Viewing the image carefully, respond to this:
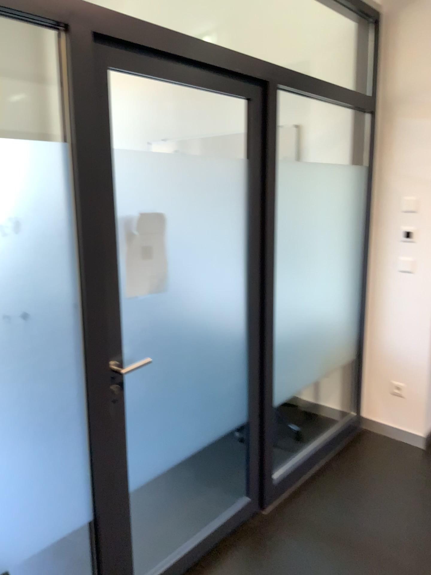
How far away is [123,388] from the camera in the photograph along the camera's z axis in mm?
1696

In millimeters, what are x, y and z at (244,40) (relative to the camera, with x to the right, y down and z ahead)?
(205, -1641, 3285)

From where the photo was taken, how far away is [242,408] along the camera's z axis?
237cm

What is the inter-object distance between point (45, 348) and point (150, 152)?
2.47 ft

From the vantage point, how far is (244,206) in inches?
85.7

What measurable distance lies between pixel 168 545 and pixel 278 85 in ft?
6.93

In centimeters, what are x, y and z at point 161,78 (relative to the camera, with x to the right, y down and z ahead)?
(-18, -69, 164)

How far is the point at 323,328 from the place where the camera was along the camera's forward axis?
2834 millimetres

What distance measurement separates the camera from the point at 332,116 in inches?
123

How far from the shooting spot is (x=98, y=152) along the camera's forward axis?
1440 millimetres

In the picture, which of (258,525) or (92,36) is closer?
(92,36)

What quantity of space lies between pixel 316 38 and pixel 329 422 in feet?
8.17

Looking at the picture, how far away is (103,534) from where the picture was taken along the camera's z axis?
170cm

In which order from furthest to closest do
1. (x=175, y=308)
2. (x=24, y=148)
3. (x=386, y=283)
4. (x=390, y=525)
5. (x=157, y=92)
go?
(x=157, y=92), (x=386, y=283), (x=390, y=525), (x=175, y=308), (x=24, y=148)

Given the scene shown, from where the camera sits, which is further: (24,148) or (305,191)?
(305,191)

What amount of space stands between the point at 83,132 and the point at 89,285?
1.50ft

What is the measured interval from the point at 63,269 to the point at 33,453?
55 centimetres

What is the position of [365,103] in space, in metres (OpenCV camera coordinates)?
(0.88, -1.03, 2.79)

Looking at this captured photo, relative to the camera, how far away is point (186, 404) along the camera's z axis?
1985 mm

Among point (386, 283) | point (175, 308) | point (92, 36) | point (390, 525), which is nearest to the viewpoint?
point (92, 36)

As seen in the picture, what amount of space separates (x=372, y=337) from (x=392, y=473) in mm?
836

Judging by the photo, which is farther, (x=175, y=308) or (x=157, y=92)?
(x=157, y=92)

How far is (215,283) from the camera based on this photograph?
201 centimetres
